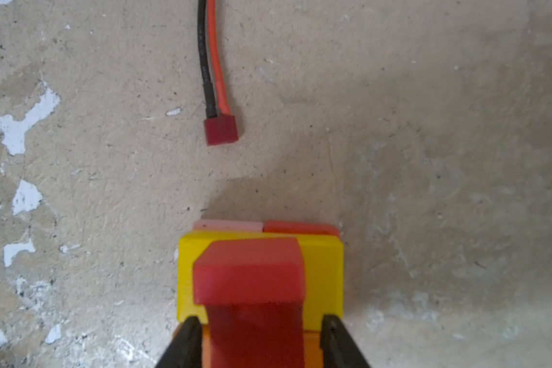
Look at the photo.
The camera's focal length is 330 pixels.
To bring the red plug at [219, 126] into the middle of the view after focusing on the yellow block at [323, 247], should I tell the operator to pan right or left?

left

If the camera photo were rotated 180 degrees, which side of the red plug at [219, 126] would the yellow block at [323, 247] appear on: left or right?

left

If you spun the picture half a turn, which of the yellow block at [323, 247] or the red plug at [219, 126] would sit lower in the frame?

the red plug

